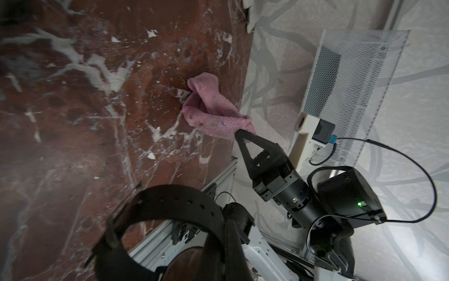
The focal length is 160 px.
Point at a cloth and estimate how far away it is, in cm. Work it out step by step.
Position in the image: (209, 112)
Opposite edges: (187, 82), (235, 139)
Span in the image = √((235 − 187)² + (139 − 82)²) = 75 px
True span ≈ 12.9 cm
Distance = focal length × true span / span in the image = 160 × 12.9 / 75 = 27.5 cm
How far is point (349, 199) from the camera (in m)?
0.234
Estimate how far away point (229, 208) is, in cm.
41.4
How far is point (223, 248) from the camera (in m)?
0.074
